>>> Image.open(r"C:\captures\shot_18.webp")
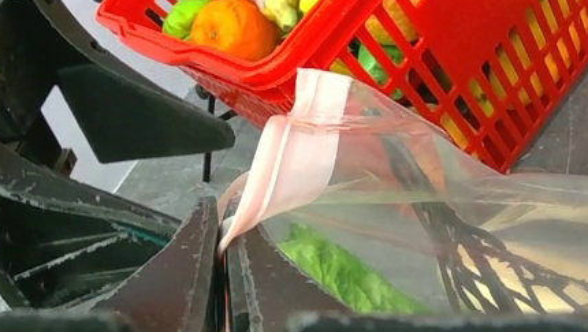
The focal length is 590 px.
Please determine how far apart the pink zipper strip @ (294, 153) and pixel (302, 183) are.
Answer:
About 0.8 cm
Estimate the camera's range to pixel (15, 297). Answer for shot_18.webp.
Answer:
About 22.4 cm
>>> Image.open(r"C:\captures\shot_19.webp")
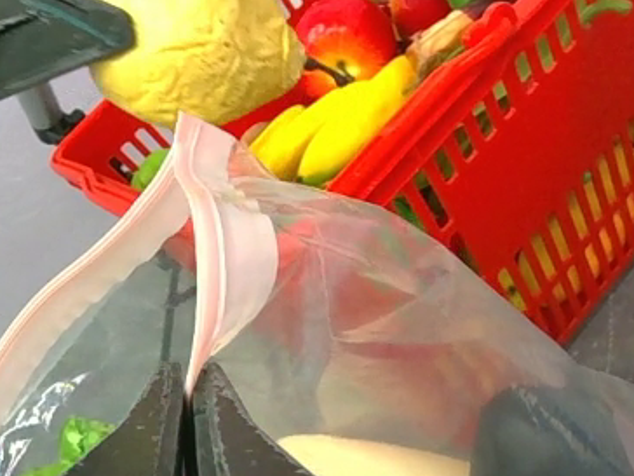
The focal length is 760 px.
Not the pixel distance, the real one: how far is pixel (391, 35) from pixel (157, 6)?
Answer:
About 31.2 cm
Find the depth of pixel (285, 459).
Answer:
About 9.5 cm
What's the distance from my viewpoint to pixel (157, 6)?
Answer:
About 27.2 cm
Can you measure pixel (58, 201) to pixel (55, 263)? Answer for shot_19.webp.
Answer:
About 7.7 cm
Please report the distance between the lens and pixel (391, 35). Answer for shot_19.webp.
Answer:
About 55.9 cm
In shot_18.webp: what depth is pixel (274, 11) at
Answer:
About 42.7 cm
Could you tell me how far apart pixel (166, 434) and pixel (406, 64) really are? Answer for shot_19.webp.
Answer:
About 43.9 cm
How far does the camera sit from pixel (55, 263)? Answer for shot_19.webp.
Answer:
About 88.8 cm
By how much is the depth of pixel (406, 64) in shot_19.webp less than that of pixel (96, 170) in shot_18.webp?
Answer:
33.2 cm
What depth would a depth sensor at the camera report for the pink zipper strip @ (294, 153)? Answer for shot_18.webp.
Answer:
About 14.9 cm
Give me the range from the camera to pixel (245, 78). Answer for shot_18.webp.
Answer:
About 29.3 cm
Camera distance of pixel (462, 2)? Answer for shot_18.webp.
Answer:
About 35.5 cm
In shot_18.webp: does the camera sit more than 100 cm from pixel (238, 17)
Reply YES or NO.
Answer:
NO
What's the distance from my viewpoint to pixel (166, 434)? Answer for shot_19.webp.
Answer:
About 10.1 cm
